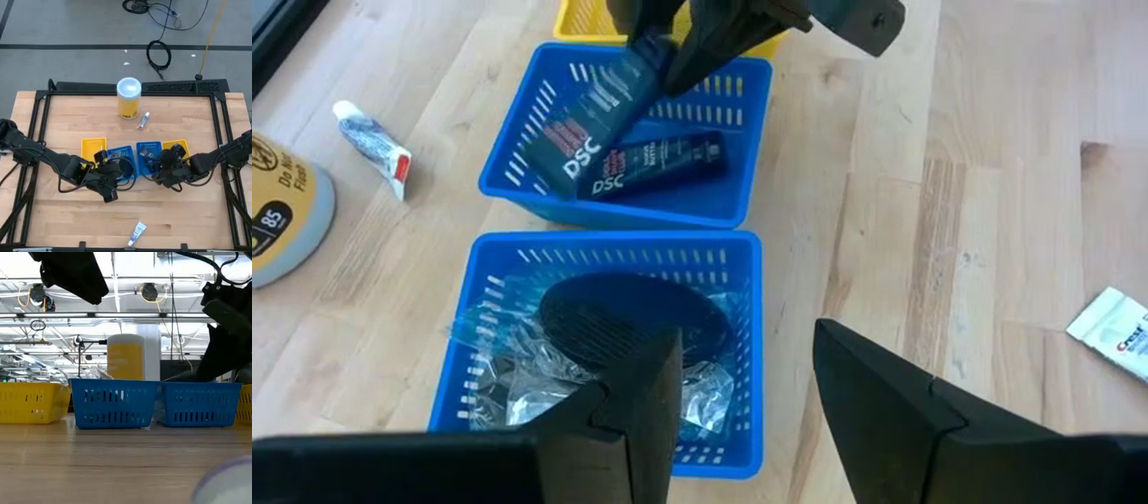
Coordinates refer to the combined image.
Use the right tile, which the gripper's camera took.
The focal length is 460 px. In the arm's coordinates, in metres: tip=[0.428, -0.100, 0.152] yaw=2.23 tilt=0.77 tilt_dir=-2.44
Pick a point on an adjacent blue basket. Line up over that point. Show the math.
Adjacent blue basket: pixel (504, 266)
Where the gripper would land: (738, 396)
Error right in the image ~ -0.125 m
Error up in the image ~ 0.070 m
Image right, in the arm's axes = (cos(yaw), sin(yaw)) = (cos(2.23), sin(2.23)) = (-0.612, 0.790)
Image up, in the arm's axes = (-sin(yaw), cos(yaw)) = (-0.790, -0.612)
Move = error right * image right + error up * image up = -0.125 * (-0.612, 0.790) + 0.070 * (-0.790, -0.612) = (0.021, -0.142) m
Goal = tip + move = (0.428, -0.100) + (0.021, -0.142) = (0.449, -0.242) m
Distance to move = sqrt(0.021**2 + (-0.142)**2) = 0.144 m
Lined up before the move (within 0.02 m)? 0.144 >= 0.02, so no
